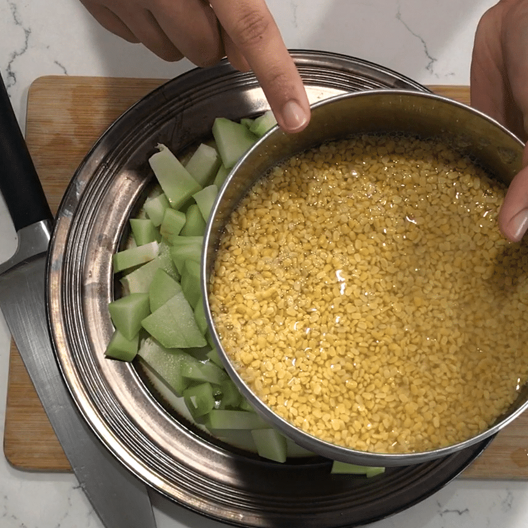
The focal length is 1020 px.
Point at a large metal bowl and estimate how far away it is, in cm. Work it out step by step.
Location: (127, 385)
Endpoints: (138, 104), (255, 527)
Size in pixels = √((255 − 138)² + (527 − 104)²) = 439 px
Real size ≈ 24.7 cm
Distance from the camera = focal length × real size ÷ size in pixels = 1020 × 24.7 ÷ 439 = 57.4 cm
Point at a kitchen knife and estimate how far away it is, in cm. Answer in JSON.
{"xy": [31, 307], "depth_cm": 59.2}
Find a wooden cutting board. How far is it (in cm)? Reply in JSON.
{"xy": [60, 160], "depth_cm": 61.3}
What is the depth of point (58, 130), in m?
0.616
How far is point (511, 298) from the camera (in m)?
0.515
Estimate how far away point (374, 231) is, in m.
0.512
